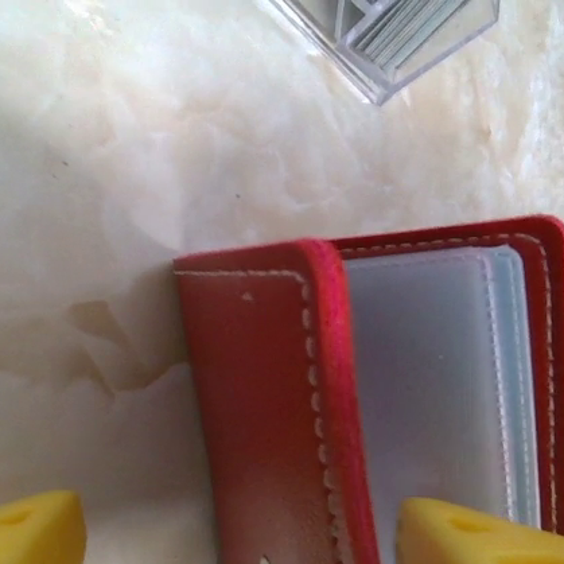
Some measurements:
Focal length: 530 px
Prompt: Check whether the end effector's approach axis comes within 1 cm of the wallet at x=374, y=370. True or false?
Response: false

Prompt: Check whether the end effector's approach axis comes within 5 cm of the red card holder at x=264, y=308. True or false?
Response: true

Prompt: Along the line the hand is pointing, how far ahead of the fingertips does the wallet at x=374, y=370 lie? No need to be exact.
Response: 1 cm

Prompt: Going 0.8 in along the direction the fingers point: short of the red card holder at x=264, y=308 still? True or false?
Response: false

